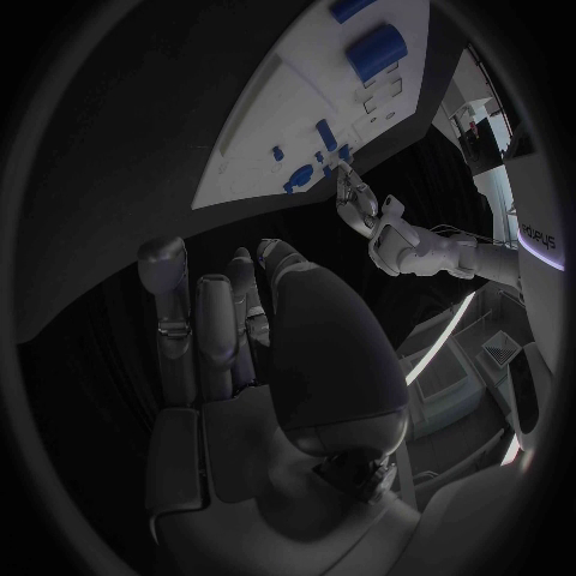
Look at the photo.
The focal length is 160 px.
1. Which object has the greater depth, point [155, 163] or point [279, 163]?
point [279, 163]
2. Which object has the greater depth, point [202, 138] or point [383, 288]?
point [383, 288]
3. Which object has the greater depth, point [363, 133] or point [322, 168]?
point [322, 168]
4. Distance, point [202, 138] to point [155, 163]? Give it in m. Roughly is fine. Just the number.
0.06
